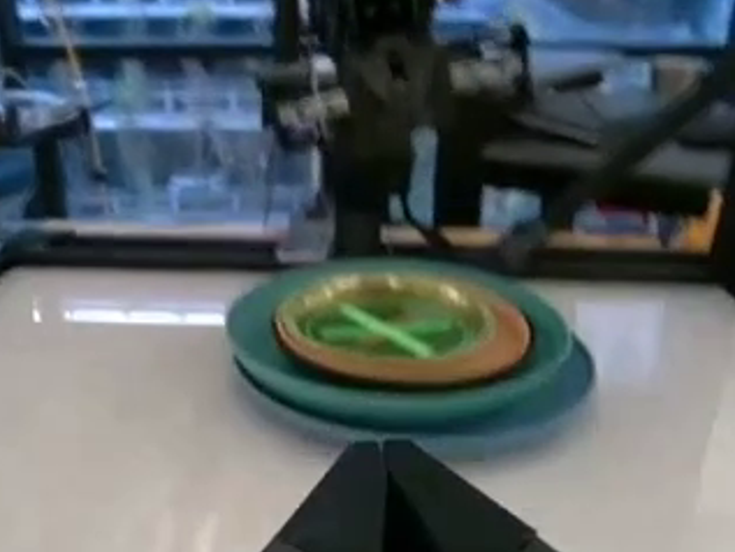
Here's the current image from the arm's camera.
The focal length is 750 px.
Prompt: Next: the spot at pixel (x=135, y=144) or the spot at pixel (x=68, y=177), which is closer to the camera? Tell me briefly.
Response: Looks like the spot at pixel (x=68, y=177).

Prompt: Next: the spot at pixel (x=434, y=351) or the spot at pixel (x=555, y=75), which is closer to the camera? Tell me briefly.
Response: Looks like the spot at pixel (x=434, y=351).

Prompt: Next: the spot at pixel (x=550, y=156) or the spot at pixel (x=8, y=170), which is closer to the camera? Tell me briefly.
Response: Looks like the spot at pixel (x=550, y=156).

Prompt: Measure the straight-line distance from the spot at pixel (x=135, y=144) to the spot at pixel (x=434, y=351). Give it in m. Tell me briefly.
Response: Approximately 3.0 m.

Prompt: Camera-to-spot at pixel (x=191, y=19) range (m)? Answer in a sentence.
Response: It's about 3.1 m away.

